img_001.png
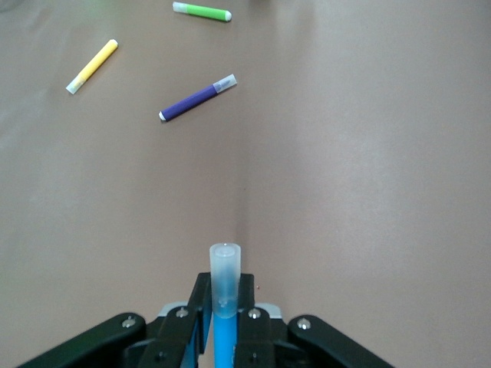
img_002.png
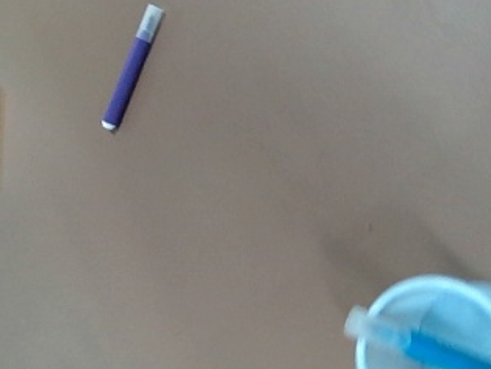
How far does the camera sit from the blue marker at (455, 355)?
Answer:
36.1 cm.
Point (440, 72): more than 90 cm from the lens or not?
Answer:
No.
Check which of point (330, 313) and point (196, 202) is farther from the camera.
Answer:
Point (196, 202).
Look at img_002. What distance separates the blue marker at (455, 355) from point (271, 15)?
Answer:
31.7 cm.
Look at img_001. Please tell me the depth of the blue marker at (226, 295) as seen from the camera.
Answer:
14.6 cm.
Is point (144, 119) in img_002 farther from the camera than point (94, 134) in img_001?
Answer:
Yes.
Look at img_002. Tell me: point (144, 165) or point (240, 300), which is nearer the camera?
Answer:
Point (240, 300).
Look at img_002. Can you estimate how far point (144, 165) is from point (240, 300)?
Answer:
17.1 cm.
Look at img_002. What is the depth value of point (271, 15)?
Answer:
53.1 cm.
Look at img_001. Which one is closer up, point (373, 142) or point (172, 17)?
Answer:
Point (373, 142).
